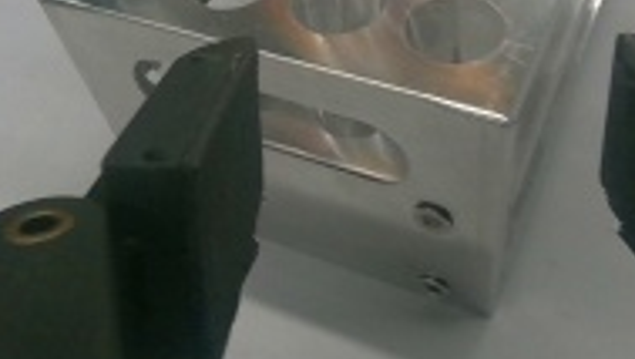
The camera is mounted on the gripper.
Is the spot at x=488, y=320 in front of the rack seen at x=344, y=115, as seen from the camera?
(A) No
(B) Yes
A
Compared to the spot at x=62, y=317, how much farther from the lens is the spot at x=277, y=263?
(A) 0.260 m
(B) 0.094 m
(C) 0.185 m
(D) 0.132 m
D
The spot at x=297, y=38 from the rack seen at x=344, y=115, distance?
(A) 0.033 m
(B) 0.017 m
(C) 0.062 m
B
How much distance separates the camera from the spot at x=461, y=343?
(A) 0.096 m
(B) 0.564 m
(C) 0.312 m
(D) 0.173 m
D
Which is at less depth: the spot at x=482, y=196 or the spot at x=189, y=249?
(A) the spot at x=189, y=249
(B) the spot at x=482, y=196
A
Can you tell how far the spot at x=297, y=38 is from the camera?
(A) 0.510 m
(B) 0.137 m
(C) 0.264 m
B
